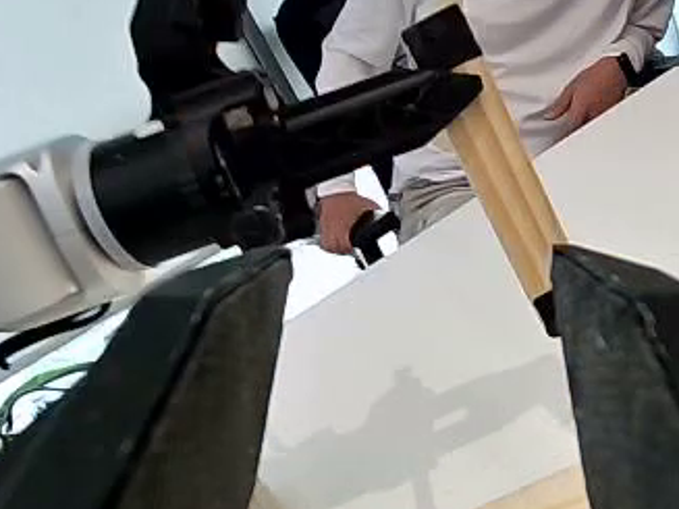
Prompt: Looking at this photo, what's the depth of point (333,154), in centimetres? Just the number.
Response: 22.4

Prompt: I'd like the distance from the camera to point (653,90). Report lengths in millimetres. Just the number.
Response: 640

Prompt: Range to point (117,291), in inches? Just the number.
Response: 10.1

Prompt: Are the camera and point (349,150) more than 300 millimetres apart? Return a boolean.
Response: False

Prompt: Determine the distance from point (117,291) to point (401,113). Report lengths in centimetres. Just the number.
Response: 13.0

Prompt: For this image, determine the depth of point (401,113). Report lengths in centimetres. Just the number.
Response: 21.4

